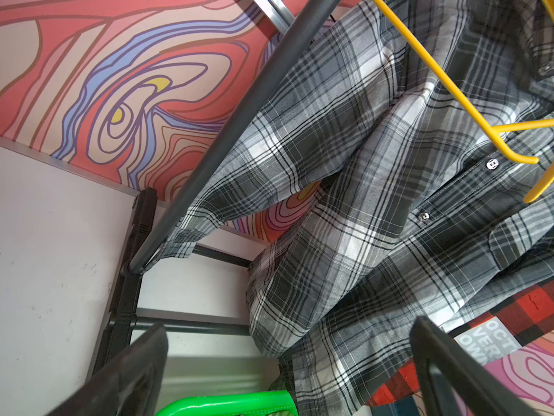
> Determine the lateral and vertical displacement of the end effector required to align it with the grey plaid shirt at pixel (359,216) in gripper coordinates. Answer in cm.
right 10.4 centimeters and down 6.1 centimeters
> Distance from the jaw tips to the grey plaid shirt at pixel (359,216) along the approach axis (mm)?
201 millimeters
